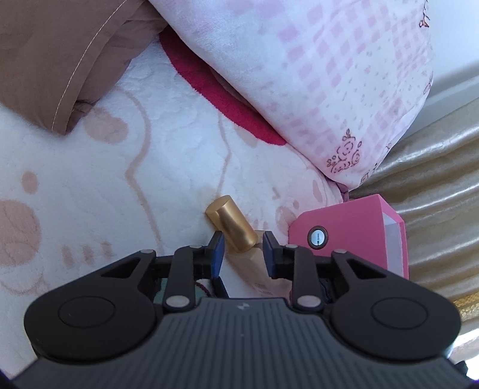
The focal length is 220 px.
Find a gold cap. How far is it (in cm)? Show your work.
Location: (223, 212)
Edges: (214, 200), (249, 249)
Span in pixels = sqrt((249 - 214)^2 + (249 - 200)^2) = 60 px
True span: about 4.8 cm
Depth = focal length * true span / span in pixels = 220 * 4.8 / 60 = 17.6 cm
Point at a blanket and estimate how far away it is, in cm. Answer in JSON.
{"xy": [168, 142], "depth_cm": 16.3}
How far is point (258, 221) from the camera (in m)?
0.220
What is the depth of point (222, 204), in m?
0.170
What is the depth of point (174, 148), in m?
0.166
